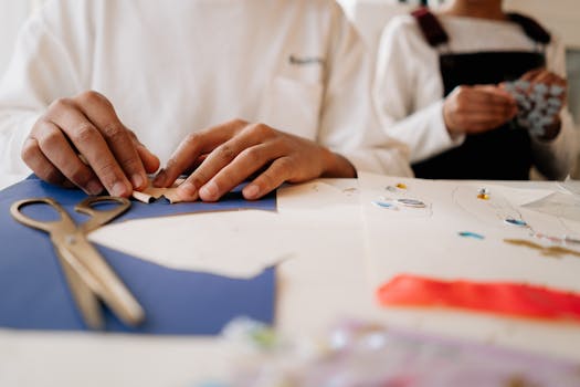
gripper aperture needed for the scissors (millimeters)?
The scissors: about 71 mm.
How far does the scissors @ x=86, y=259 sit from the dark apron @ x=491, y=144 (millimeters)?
926 mm
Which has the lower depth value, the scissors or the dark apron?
The scissors is in front.
